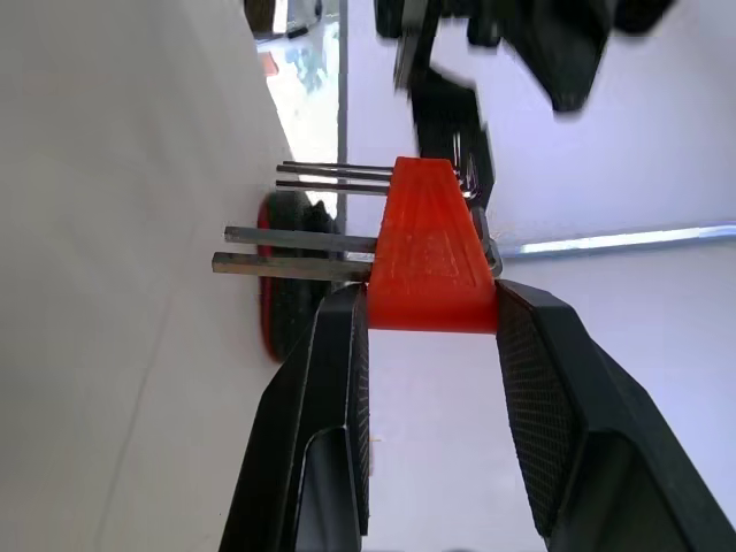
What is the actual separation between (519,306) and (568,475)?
3.1 centimetres

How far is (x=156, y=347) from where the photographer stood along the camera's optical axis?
292 millimetres

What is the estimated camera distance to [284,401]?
6.5cm

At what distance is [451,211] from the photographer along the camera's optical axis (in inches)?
4.75

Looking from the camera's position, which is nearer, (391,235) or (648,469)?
(648,469)

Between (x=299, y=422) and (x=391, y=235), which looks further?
(x=391, y=235)

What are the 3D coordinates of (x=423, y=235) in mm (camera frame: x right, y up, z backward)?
(15, 10, -114)

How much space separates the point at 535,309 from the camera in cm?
7.7

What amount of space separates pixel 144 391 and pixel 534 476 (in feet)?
0.86

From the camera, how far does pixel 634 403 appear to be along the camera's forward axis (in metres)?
0.06

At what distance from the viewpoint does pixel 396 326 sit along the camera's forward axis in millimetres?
99

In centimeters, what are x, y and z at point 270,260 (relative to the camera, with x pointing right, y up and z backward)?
(-2.4, 0.4, -12.1)

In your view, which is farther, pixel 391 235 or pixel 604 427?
pixel 391 235

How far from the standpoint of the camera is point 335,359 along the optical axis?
0.227 feet

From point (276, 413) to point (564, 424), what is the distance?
1.57 inches

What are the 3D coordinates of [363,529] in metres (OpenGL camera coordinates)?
(0.000, -0.042, -0.074)

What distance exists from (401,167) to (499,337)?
2.76 inches

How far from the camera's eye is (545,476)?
0.07 m

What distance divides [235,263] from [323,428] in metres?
0.07

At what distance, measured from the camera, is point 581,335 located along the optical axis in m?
0.07

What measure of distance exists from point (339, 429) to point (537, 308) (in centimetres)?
4.0
